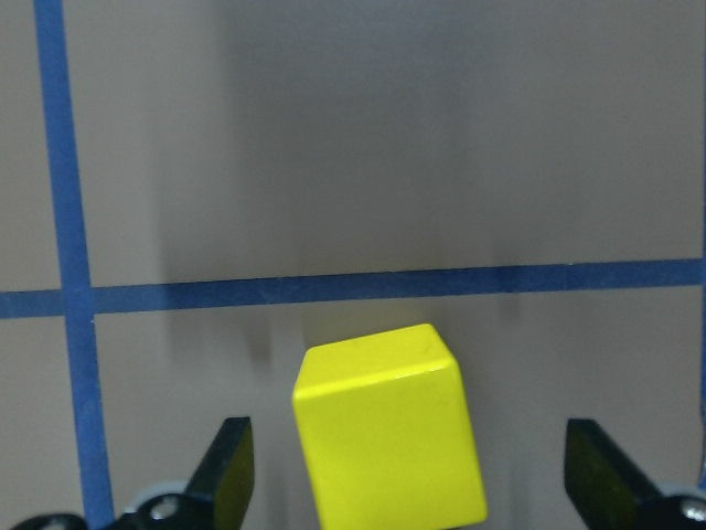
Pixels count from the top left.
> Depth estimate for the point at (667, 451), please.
20.5 cm or so.
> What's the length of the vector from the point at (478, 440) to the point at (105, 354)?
roughly 14.7 cm
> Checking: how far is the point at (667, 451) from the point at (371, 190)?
Best guess: 15.7 cm.
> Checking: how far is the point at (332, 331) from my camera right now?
Looks like 19.5 cm.
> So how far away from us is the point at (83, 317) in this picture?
Looks like 19.2 cm.
